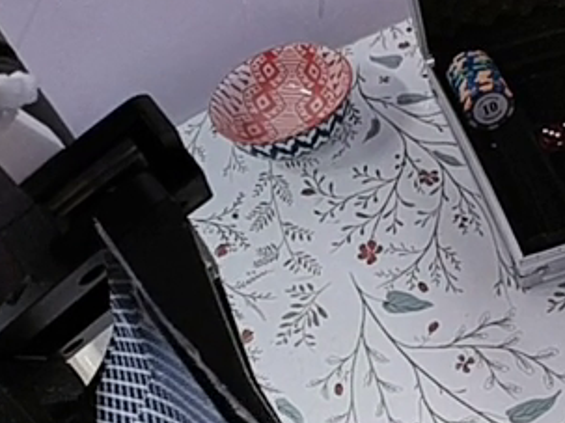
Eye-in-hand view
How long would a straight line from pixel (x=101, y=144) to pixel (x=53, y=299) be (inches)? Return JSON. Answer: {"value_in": 1.5}
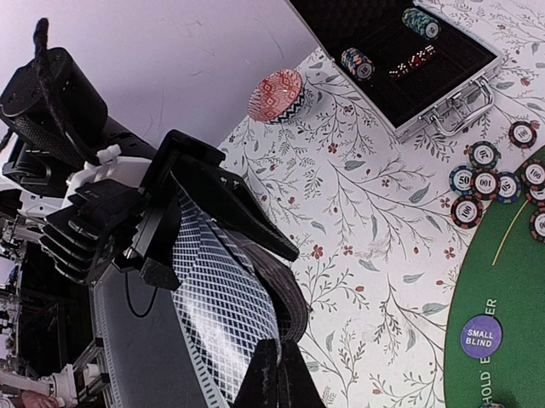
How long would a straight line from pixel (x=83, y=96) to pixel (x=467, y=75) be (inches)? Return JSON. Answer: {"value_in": 16.6}
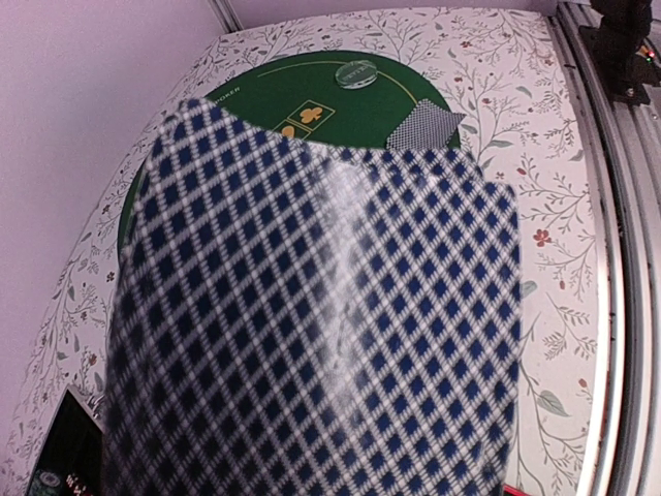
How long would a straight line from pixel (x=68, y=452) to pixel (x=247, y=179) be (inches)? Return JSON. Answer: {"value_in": 17.8}
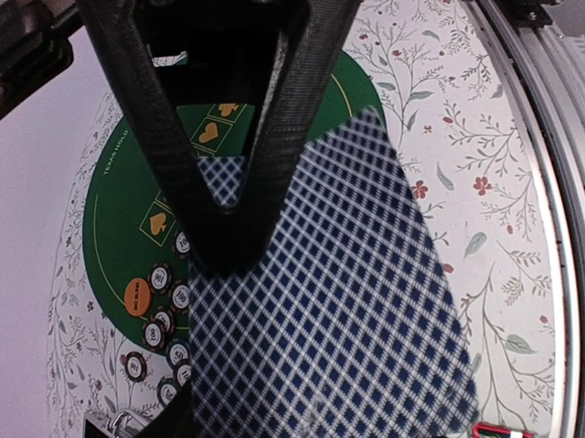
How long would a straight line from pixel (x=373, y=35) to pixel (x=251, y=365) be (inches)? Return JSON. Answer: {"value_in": 16.5}
